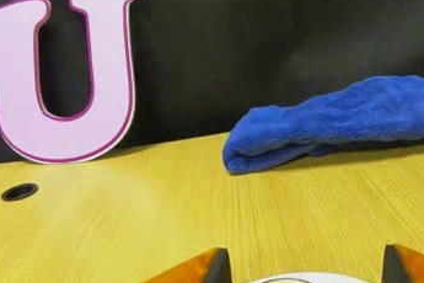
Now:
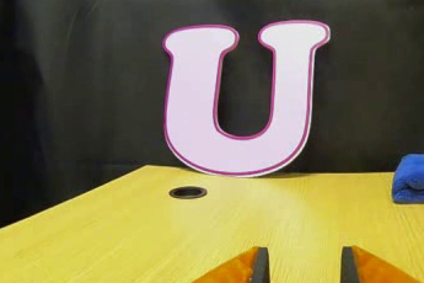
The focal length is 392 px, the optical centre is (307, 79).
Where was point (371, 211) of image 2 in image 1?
[207, 187]
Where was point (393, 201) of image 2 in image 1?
[228, 172]
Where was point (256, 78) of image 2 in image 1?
[77, 48]
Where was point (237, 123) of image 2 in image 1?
[65, 102]
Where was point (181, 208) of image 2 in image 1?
[17, 211]
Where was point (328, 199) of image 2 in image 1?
[162, 179]
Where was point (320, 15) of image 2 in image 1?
out of view
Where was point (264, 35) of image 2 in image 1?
out of view
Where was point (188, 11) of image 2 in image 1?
out of view
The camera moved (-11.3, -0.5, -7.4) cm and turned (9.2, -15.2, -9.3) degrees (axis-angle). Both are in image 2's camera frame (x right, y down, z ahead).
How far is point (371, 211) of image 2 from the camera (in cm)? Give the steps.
Same point in image 1: (207, 187)
Lens distortion: too large to triangulate
Estimated depth ≈ 45.5 cm
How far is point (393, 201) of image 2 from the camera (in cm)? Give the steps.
Same point in image 1: (228, 172)
Lens distortion: too large to triangulate
Estimated depth ≈ 48.7 cm
